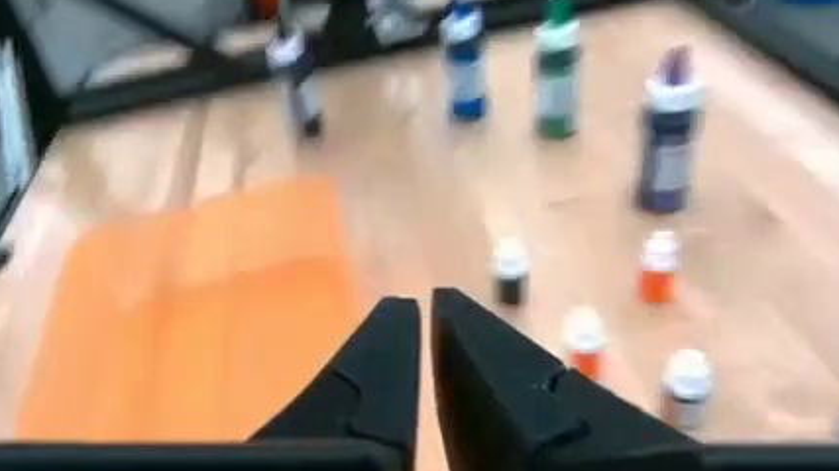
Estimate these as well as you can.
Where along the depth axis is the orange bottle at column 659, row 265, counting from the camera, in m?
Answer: 0.370 m.
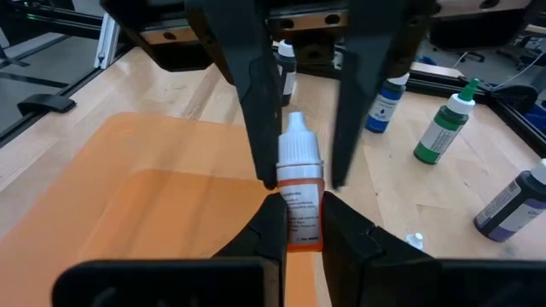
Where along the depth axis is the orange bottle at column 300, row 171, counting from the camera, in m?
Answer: 0.095 m.
